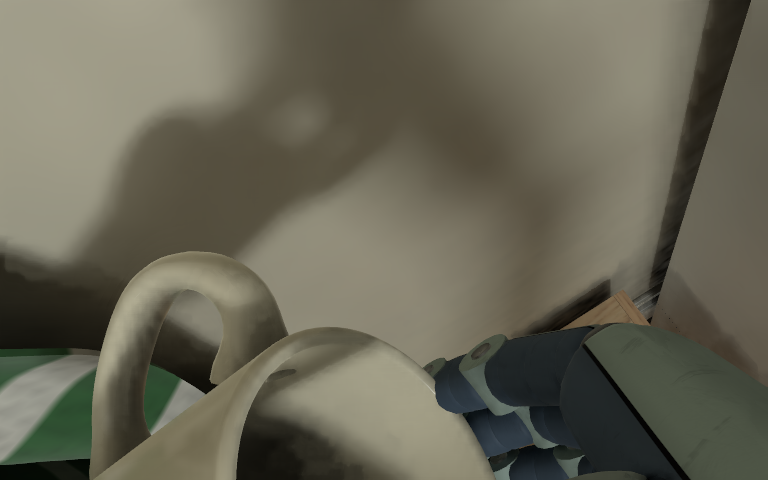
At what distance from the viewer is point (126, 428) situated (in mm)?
177

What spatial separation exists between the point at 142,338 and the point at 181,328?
0.25 metres

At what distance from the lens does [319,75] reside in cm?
28.5

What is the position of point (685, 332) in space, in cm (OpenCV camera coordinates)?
(52.0, 16.0, 115.4)

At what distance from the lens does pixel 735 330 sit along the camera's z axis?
0.84 meters

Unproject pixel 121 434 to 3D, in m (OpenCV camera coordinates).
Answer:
(-0.069, 0.051, 0.176)

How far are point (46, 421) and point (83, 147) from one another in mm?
120

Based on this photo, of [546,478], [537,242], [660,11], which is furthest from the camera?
[537,242]

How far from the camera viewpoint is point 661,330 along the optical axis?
0.11 meters

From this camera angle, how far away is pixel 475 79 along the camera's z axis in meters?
0.35

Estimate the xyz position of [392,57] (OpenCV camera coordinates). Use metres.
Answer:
(0.004, -0.082, 0.300)

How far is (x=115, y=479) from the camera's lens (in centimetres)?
14.1

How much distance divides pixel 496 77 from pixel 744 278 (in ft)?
1.50

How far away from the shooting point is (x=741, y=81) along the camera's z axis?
0.43m

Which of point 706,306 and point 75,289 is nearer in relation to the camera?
point 75,289

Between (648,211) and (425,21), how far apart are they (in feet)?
1.83

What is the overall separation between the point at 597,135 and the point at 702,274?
40.7 centimetres

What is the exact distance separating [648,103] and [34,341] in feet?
1.43

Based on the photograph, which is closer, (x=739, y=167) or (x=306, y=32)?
(x=306, y=32)

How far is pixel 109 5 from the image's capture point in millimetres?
208

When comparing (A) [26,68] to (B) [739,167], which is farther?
(B) [739,167]

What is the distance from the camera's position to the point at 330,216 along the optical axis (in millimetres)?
393

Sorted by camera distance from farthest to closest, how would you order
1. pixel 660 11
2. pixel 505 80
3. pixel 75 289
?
1. pixel 660 11
2. pixel 505 80
3. pixel 75 289
